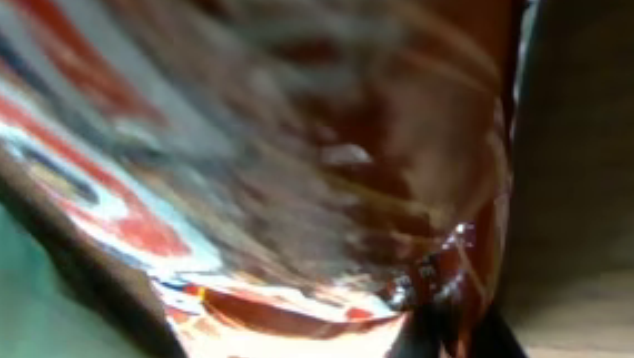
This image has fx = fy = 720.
(1) What distance is the point at (81, 265) from the camera at?
Solution: The range from the camera to the point at (81, 265) is 16.9 cm.
(2) Looking at this photo, would you say the point at (41, 314) is nearer to the camera than the point at (228, 103)?
Solution: No.
(3) The point at (78, 279) closer than 12 cm to the lens?
Solution: No.
